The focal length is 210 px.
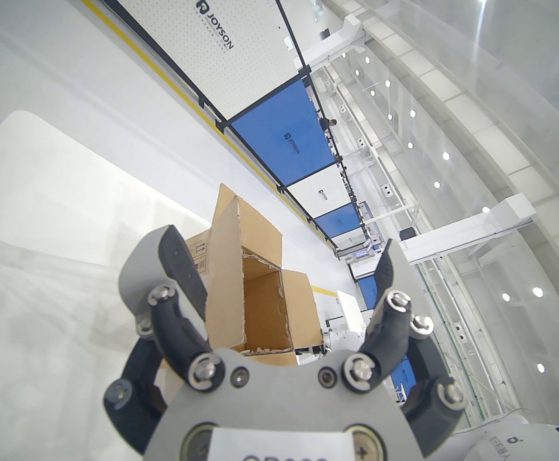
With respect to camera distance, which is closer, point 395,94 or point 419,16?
point 419,16

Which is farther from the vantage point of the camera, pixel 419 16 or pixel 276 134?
pixel 419 16

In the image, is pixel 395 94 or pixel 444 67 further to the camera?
pixel 395 94

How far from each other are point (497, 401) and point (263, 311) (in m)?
9.053

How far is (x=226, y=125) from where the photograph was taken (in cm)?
241.6

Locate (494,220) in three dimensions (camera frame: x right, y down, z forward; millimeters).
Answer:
(4944, -246, 4600)

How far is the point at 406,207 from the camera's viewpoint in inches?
261.68

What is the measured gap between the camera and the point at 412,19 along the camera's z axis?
16.862 ft

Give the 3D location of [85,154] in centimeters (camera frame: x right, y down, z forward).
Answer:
(-40.7, -15.7, 40.2)

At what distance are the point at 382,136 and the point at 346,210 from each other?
14.477ft

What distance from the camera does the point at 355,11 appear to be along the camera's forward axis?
598.6 centimetres

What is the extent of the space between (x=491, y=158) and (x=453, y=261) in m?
3.446

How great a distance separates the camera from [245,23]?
1.655 m

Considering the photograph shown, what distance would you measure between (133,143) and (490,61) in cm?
680.9

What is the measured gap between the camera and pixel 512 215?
4.416 meters

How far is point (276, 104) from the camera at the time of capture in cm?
232.7

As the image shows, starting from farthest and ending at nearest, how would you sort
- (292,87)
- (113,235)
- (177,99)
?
1. (292,87)
2. (177,99)
3. (113,235)

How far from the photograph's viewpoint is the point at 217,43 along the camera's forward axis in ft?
5.700

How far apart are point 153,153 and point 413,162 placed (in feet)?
25.274

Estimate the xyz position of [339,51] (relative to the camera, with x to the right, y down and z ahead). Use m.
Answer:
(1.636, -5.304, 5.896)

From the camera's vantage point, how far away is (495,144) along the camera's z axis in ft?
15.144

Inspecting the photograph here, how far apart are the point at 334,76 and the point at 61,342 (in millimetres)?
9343

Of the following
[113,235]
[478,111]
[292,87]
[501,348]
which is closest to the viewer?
[113,235]
